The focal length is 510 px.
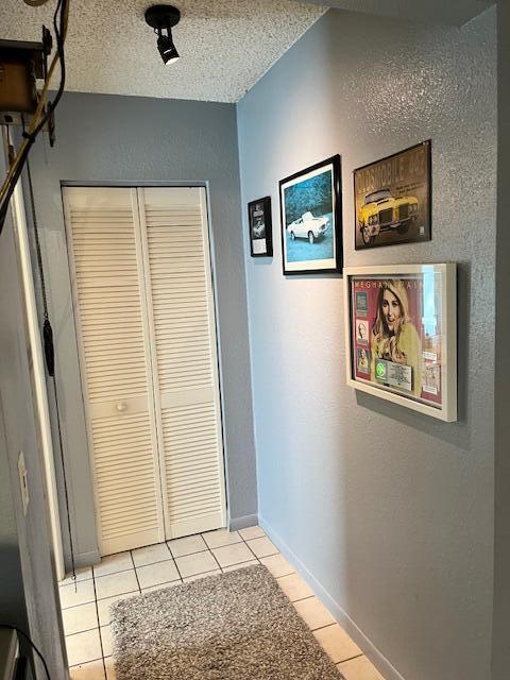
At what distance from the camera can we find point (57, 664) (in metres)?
1.61

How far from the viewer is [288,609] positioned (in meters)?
2.34

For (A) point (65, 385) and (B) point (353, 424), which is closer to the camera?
(B) point (353, 424)

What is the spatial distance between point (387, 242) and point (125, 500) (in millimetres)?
2139

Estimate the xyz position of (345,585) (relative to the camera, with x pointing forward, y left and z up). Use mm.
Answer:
(2184, -391, -1059)

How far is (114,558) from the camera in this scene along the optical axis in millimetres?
2904

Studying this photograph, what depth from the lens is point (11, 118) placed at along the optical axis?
1040 mm

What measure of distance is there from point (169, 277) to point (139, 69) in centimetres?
105

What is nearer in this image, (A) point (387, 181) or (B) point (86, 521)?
(A) point (387, 181)

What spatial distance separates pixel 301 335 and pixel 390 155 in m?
0.96

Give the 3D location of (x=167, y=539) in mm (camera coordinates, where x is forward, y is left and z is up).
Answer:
(3053, 528, -1200)

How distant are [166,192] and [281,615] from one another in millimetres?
2226

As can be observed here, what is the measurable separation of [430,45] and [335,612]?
223 cm

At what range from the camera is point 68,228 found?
8.73 ft

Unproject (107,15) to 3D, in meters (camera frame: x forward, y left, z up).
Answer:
(1.83, 0.53, 1.17)

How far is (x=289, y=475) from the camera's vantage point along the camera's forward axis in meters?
2.67

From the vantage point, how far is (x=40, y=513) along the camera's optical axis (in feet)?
5.35

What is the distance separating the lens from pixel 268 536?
304cm

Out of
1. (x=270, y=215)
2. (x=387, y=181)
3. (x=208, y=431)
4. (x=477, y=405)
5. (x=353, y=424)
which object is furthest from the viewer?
(x=208, y=431)

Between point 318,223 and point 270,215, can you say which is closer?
point 318,223

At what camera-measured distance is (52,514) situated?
264 cm

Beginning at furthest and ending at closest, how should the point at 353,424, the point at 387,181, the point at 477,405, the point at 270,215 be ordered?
the point at 270,215
the point at 353,424
the point at 387,181
the point at 477,405

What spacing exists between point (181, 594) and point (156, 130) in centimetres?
240
